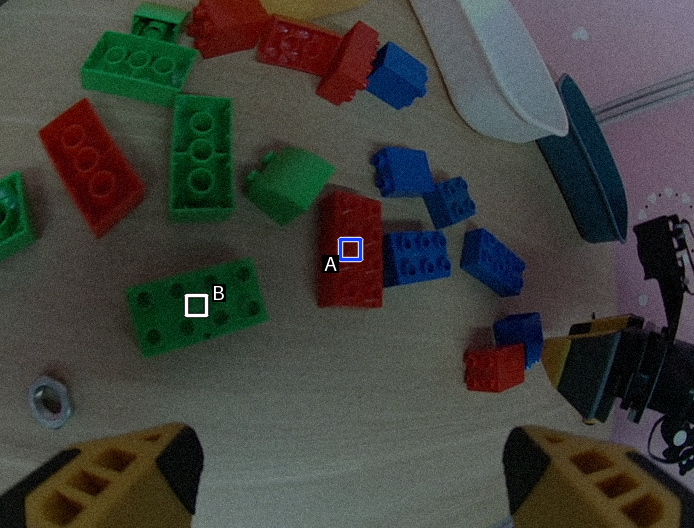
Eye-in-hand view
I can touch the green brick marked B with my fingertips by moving seven centimetres to the left, zero centimetres up and seven centimetres forward.
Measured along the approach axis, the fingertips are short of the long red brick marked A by twelve centimetres.
